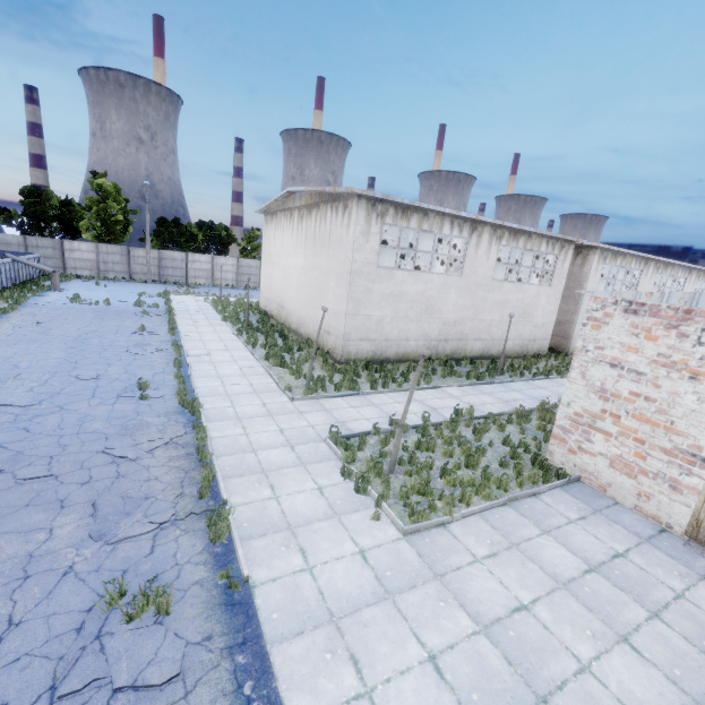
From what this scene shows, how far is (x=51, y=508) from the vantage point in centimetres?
682

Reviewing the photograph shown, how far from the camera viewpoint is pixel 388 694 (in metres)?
4.48

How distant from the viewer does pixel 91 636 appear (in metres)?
4.74

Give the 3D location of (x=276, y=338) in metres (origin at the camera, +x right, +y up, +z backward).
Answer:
(-4.45, 0.81, -21.29)

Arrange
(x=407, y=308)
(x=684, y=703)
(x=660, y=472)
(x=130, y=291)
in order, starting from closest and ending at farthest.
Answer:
(x=684, y=703) < (x=660, y=472) < (x=407, y=308) < (x=130, y=291)

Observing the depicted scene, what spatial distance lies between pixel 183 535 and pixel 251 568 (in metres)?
1.49

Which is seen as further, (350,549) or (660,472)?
(660,472)

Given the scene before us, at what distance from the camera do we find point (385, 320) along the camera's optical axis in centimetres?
1858

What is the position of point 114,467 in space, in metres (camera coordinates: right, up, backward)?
(-5.38, -2.61, -8.21)

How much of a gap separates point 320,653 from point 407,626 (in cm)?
135

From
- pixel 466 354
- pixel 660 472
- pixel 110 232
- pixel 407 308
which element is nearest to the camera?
pixel 660 472

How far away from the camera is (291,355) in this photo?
17122mm

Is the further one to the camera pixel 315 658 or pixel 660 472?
pixel 660 472

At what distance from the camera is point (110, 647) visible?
4.64 metres

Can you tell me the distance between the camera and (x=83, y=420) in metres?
10.1

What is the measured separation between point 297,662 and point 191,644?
1.42 metres

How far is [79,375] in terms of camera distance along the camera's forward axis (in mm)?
13079

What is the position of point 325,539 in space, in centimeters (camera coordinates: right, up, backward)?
(-52, -353, -684)

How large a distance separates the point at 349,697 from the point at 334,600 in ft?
4.29

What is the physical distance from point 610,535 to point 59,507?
11.3m

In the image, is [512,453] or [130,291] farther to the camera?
[130,291]

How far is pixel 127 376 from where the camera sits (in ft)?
44.6

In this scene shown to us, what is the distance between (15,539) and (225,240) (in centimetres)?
4655
